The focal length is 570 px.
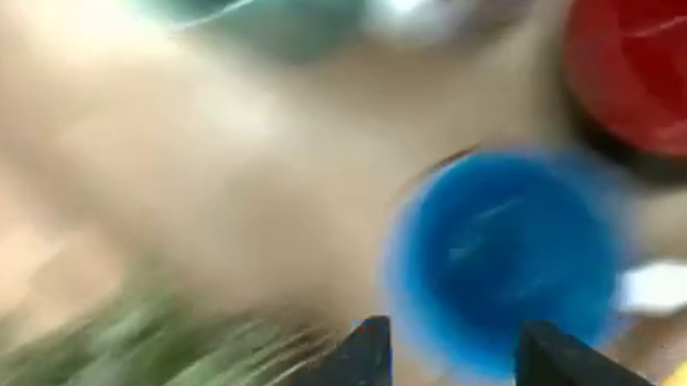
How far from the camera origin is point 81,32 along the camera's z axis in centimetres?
36.9

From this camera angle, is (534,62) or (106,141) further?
(106,141)

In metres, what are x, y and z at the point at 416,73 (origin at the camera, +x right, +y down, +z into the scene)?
(0.040, -0.064, 0.309)

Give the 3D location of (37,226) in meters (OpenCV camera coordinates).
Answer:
(-0.184, 0.021, 0.365)

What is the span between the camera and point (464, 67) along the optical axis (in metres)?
0.303

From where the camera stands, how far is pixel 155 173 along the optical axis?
346mm

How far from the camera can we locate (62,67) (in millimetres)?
370

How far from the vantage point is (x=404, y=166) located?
306mm

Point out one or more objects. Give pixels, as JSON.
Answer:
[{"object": "blue mug", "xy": [502, 259]}]

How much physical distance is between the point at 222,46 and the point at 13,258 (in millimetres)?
184

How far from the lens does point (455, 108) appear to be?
302mm

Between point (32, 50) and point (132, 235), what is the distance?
0.133 meters

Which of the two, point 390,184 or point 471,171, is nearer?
point 471,171

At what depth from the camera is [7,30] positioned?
1.254ft

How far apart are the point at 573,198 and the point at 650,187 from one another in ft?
0.363

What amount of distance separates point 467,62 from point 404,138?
52mm

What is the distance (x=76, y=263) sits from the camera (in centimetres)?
35.6

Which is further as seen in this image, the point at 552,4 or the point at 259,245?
the point at 259,245
